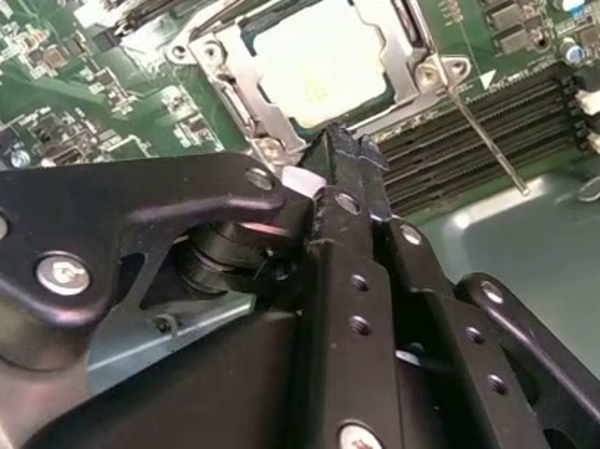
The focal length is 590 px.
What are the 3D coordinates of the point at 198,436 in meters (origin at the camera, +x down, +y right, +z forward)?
(0.023, -0.011, 0.064)

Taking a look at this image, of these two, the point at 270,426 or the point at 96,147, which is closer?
the point at 270,426

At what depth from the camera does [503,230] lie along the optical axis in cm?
24.8

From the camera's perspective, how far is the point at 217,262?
108 mm

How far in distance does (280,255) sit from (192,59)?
13.7cm

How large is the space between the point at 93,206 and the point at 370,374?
1.74 inches

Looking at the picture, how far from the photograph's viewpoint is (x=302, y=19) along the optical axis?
0.208 meters

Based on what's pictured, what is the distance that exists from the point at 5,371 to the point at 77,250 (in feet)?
0.053

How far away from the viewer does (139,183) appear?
0.092m

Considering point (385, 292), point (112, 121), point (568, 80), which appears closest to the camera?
point (385, 292)

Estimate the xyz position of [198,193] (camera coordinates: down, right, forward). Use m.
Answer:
(-0.005, -0.017, 0.098)

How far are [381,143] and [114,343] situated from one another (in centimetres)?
18.2

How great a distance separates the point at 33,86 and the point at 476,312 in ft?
0.667

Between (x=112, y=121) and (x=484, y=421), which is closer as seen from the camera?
(x=484, y=421)

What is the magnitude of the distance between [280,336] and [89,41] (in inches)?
7.13

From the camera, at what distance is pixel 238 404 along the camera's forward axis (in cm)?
7.0

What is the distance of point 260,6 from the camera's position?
210mm

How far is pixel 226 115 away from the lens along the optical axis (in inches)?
9.41

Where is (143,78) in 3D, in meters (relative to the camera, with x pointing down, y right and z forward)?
(-0.058, -0.062, 0.230)

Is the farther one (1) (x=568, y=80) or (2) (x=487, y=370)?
(1) (x=568, y=80)

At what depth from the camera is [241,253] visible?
109mm

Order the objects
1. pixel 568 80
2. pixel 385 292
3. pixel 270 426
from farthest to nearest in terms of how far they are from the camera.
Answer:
pixel 568 80 → pixel 385 292 → pixel 270 426

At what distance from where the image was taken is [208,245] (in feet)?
0.349
